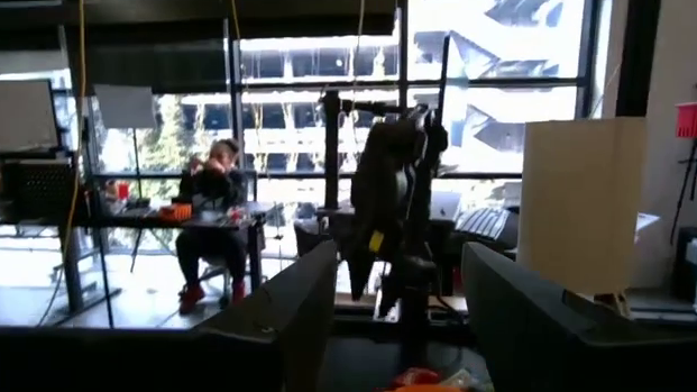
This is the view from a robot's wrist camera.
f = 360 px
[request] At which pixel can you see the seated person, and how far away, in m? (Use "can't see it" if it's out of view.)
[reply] (229, 190), 2.4 metres
